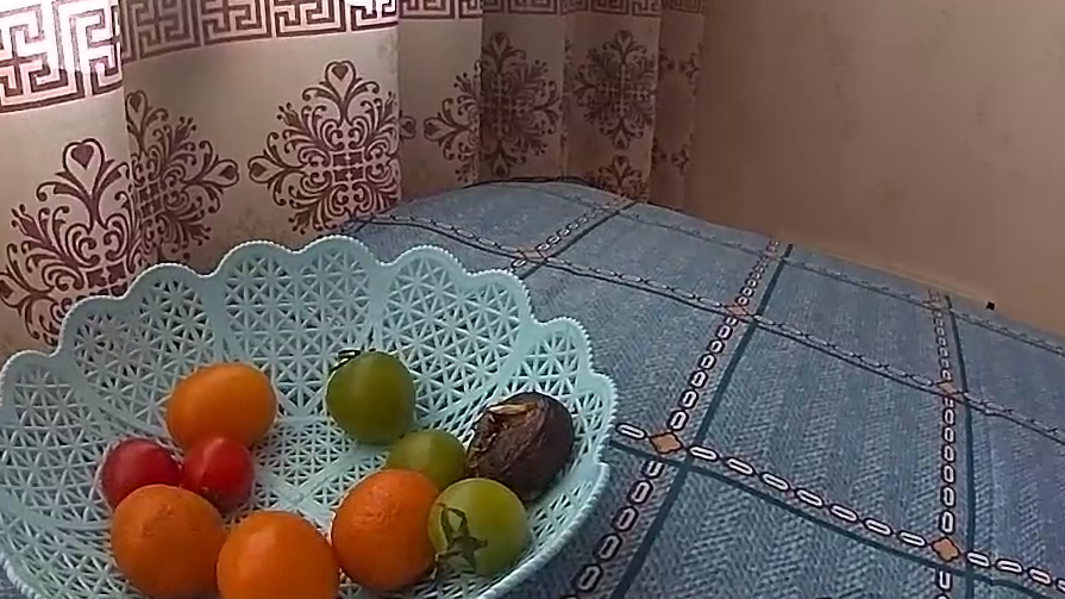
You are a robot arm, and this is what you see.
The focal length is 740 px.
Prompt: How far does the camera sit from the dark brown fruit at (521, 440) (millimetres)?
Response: About 228 millimetres.

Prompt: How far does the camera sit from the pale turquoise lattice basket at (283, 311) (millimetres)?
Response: About 317 millimetres.

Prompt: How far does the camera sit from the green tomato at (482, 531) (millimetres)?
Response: About 198 millimetres.

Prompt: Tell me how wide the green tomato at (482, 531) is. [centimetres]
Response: My estimate is 2.8 centimetres.

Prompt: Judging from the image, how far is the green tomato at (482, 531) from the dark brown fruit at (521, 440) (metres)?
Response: That's roughly 0.040 metres.

